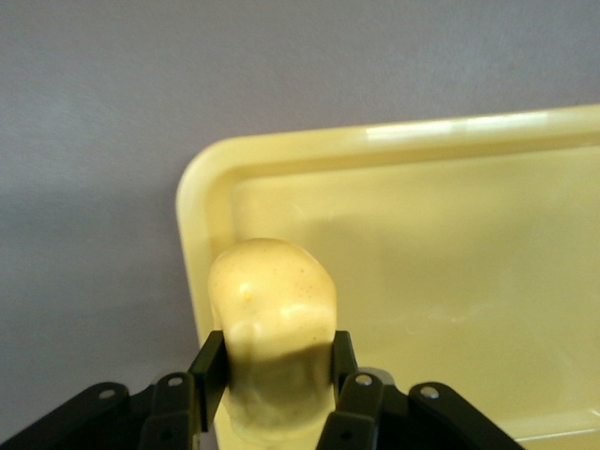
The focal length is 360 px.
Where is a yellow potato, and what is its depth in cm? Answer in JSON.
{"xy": [272, 300], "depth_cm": 13.5}
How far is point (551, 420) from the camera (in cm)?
25.2
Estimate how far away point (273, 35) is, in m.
0.193
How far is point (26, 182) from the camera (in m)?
0.205
